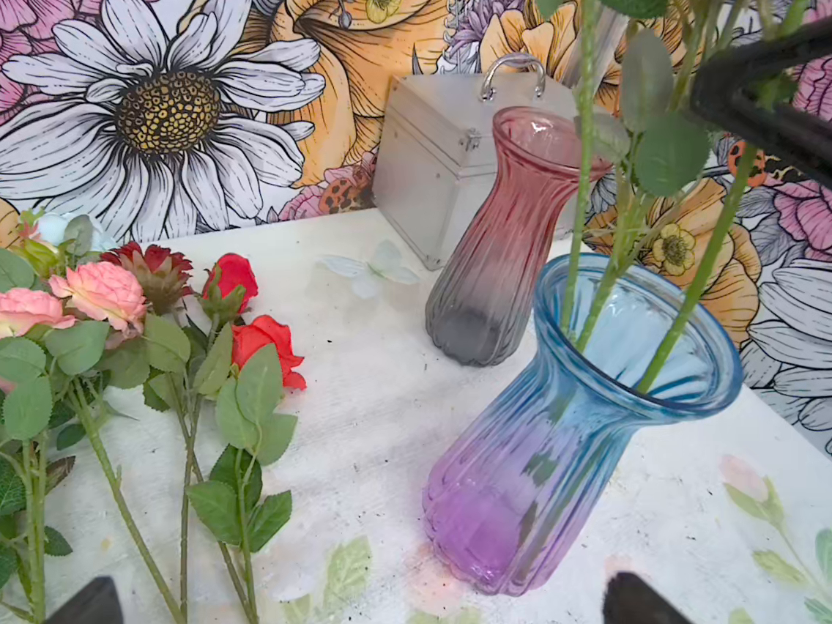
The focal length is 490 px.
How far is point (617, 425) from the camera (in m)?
0.230
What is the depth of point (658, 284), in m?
0.261
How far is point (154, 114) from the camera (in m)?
0.492
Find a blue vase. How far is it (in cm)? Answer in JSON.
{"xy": [518, 480], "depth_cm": 29.2}
